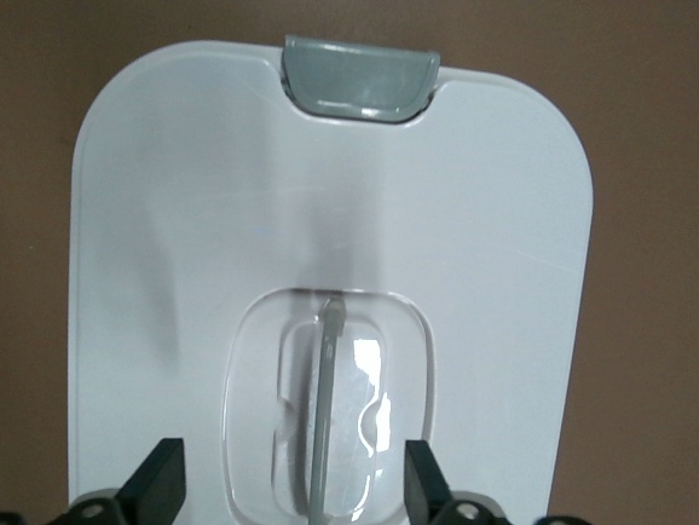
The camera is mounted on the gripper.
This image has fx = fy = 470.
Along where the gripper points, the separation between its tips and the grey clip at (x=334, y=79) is 3.6 cm.
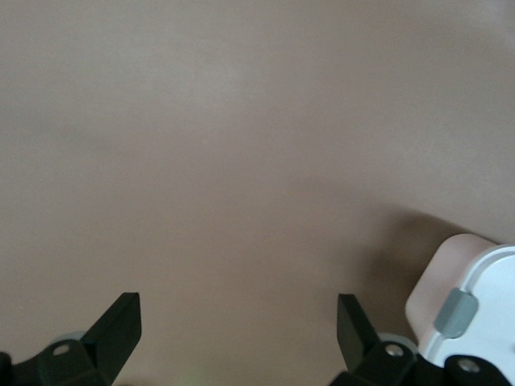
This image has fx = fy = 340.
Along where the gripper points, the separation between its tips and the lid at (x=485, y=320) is 27.2 cm.
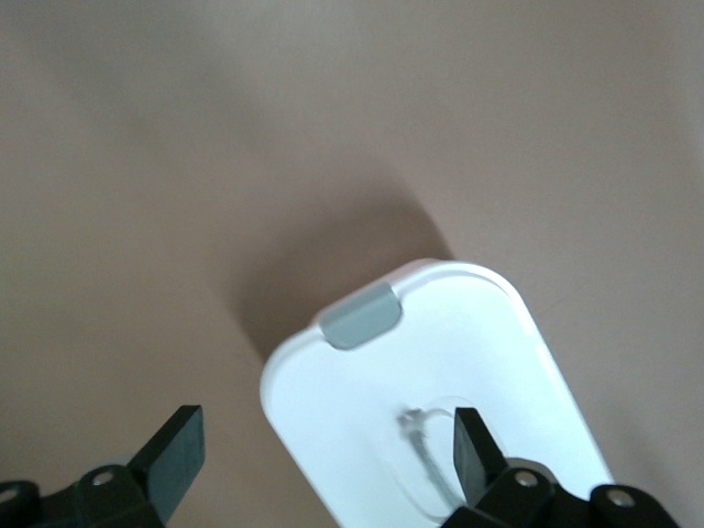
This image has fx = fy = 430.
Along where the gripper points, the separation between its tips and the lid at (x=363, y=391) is 18.8 cm.
